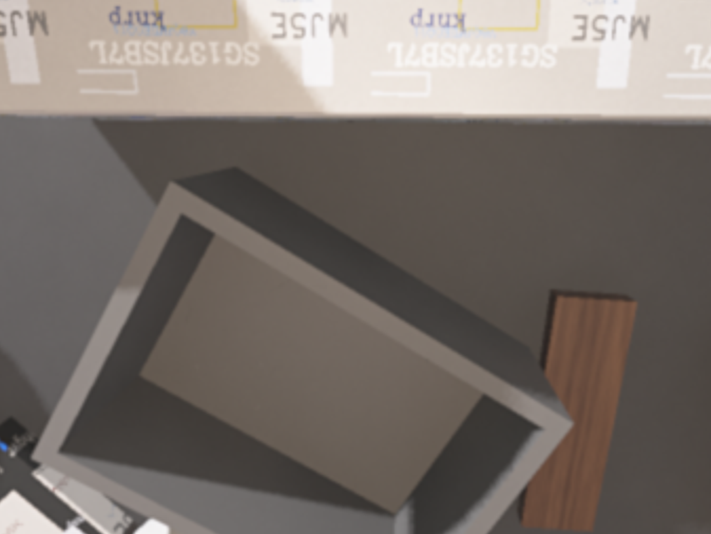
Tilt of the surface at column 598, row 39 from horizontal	0°
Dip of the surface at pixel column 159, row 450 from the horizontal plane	90°
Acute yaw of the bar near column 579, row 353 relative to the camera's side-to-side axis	87°
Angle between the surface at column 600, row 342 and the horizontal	0°
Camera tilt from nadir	13°
